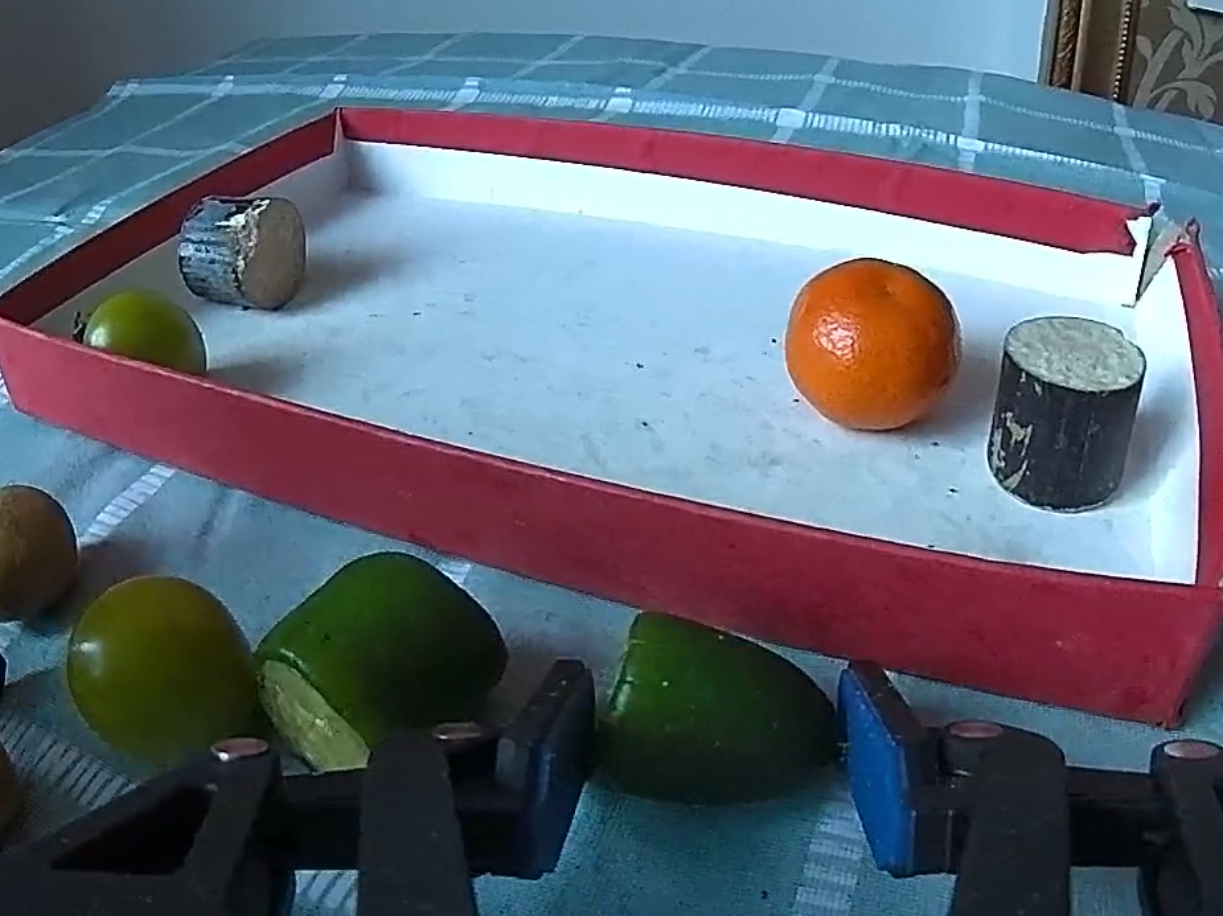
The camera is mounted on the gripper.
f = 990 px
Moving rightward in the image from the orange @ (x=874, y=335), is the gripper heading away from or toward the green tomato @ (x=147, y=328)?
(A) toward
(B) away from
B
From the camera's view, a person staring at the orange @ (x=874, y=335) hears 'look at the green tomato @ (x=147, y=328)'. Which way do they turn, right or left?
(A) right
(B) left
B
